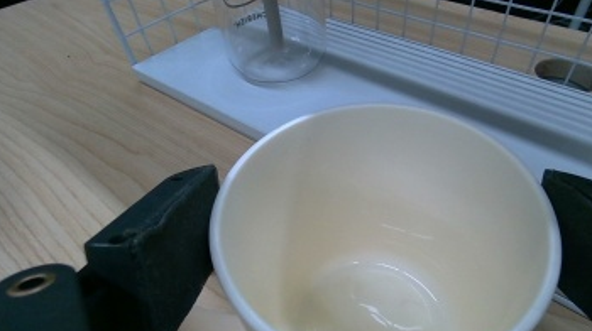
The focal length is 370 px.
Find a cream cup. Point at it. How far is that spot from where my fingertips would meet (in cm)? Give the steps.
Where the fingertips would meet: pixel (374, 202), depth ≈ 11.2 cm
Cream cup: pixel (384, 242), depth ≈ 14.8 cm
Ahead = object depth - fingertip depth = 14.8 - 11.2 = 3.6 cm
Right of the fingertips ≈ 0.7 cm
Down from the fingertips ≈ 1.9 cm
Total distance = √(ahead² + right² + down²) = √(3.6² + 0.7² + 1.9²) = 4.1 cm
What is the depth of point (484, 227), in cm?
10.9
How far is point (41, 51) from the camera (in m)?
0.335
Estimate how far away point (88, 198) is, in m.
0.213
